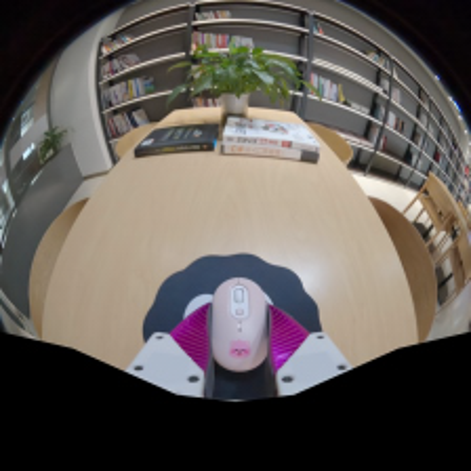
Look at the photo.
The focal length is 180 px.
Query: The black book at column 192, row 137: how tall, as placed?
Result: 30 millimetres.
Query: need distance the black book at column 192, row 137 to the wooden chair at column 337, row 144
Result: 698 millimetres.
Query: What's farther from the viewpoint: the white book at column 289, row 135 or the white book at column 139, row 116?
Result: The white book at column 139, row 116.
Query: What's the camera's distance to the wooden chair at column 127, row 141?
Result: 665 millimetres.
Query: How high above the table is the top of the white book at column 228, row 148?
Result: 23 millimetres.
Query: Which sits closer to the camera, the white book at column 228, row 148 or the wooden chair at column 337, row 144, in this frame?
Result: The white book.
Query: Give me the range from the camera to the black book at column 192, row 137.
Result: 467 millimetres.
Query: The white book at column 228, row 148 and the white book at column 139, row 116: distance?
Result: 1911 millimetres.
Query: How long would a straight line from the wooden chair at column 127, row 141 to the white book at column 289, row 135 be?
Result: 711 millimetres.
